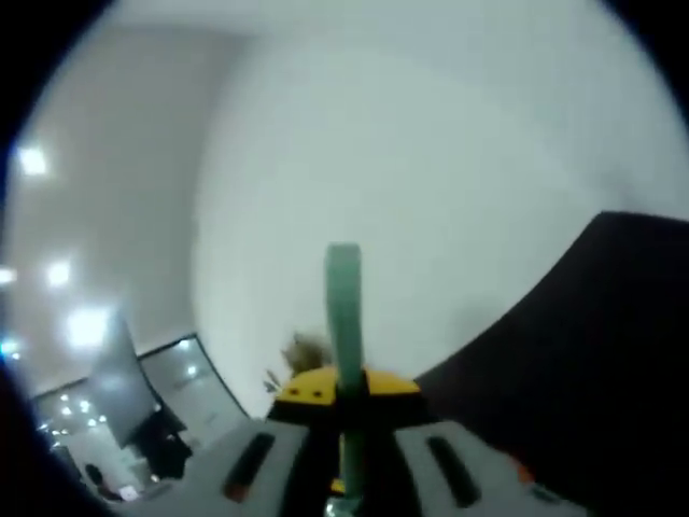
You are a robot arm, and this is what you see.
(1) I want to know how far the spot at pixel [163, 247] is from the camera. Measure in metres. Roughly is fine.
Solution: Looks like 1.38 m.
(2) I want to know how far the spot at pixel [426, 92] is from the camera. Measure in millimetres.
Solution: Approximately 392 mm.
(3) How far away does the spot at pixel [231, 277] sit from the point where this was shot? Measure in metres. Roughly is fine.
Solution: The camera is 1.11 m from the spot at pixel [231, 277].
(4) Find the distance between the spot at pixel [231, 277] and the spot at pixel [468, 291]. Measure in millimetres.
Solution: Roughly 1129 mm in a straight line.
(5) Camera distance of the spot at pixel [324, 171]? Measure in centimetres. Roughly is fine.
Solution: About 61 cm.
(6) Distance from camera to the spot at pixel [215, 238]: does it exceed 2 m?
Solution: nope
